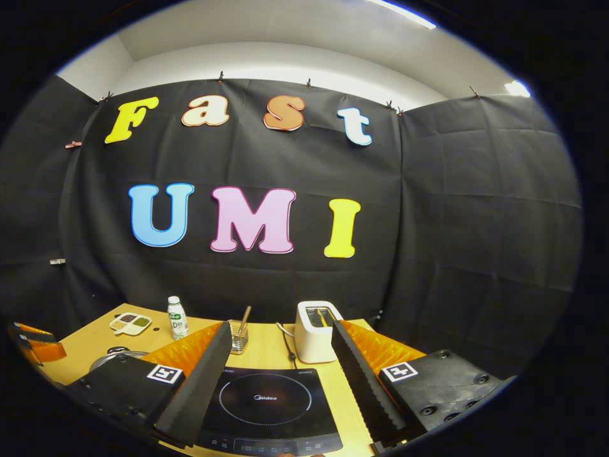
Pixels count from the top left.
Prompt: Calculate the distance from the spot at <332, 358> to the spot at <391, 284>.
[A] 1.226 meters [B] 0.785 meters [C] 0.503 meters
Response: B

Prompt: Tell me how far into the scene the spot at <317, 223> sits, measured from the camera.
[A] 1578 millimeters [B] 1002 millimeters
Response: B

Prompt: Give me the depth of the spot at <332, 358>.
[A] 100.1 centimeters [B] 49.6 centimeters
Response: B

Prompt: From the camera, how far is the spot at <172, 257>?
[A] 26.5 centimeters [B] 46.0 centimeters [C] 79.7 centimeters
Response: C

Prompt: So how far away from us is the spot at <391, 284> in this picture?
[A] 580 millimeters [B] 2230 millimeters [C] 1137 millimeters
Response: C

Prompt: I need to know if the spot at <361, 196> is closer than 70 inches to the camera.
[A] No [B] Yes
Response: B

